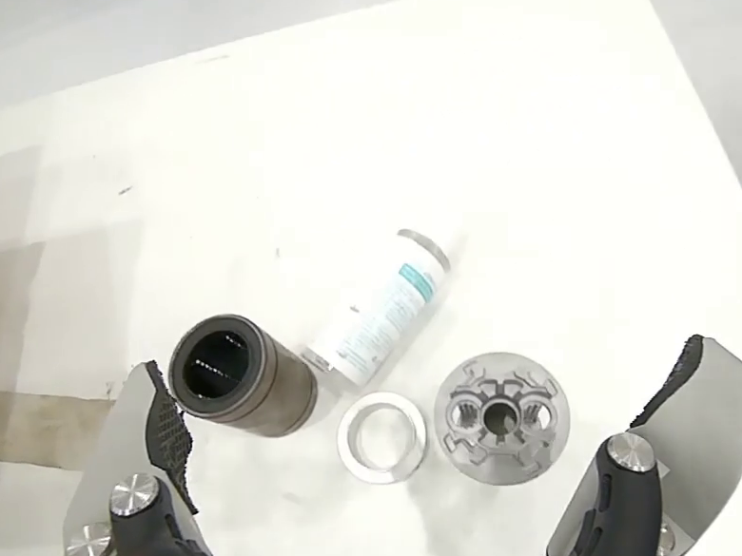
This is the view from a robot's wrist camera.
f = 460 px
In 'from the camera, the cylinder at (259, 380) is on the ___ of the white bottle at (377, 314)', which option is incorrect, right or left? Right
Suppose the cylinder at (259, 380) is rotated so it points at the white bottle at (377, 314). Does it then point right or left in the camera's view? Right
